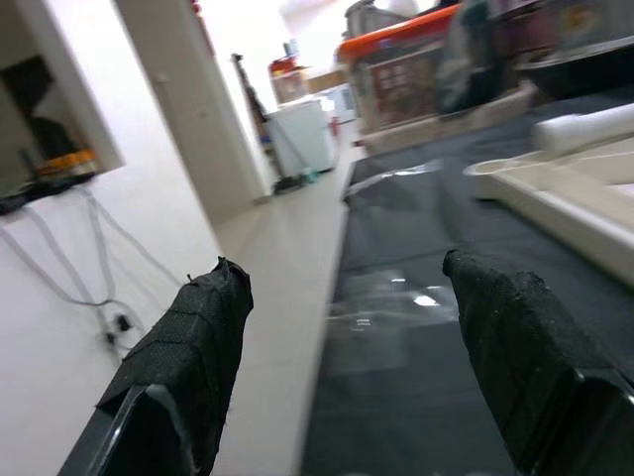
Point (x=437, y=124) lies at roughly 1.218 metres from the camera.
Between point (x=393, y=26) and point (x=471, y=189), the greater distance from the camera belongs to point (x=393, y=26).
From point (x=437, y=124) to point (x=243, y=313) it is 1.231 metres.
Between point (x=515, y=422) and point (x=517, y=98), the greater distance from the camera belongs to point (x=517, y=98).
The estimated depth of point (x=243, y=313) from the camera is 0.101 metres.
